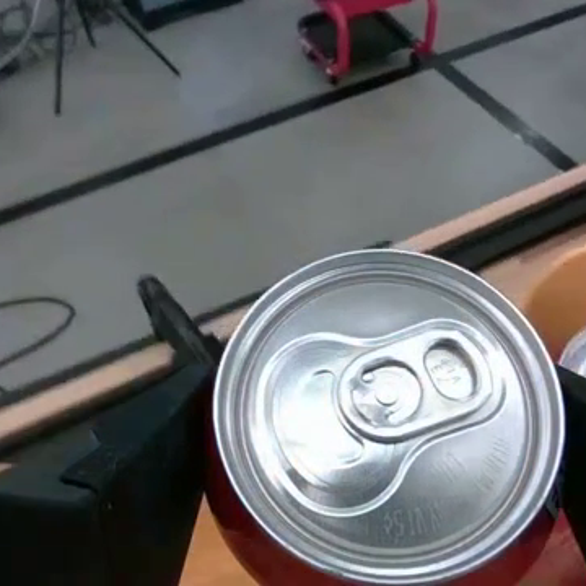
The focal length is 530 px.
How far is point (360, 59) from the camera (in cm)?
211.5
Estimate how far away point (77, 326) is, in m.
1.438
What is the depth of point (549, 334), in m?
0.210
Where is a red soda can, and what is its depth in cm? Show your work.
Pixel: (388, 427)
Edge pixels: (212, 417), (564, 417)
Size in the image = 564 − 212 = 352 px
Actual size ≈ 5.4 cm
Depth = focal length × actual size ÷ size in the image = 530 × 5.4 ÷ 352 = 8.1 cm
